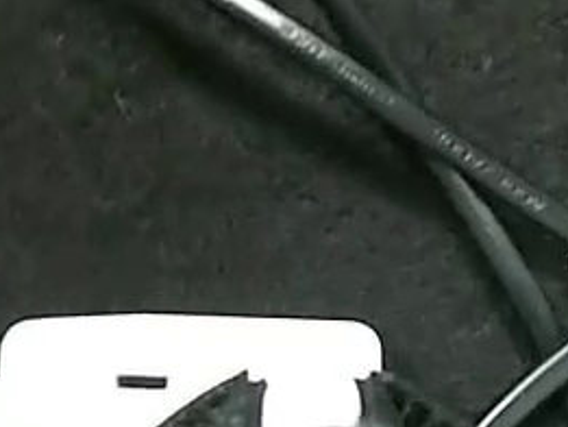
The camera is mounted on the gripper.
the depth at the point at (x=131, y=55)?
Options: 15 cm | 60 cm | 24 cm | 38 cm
15 cm
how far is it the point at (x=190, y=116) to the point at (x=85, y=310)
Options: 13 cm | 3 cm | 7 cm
3 cm
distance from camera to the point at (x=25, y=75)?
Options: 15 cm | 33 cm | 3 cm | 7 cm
15 cm
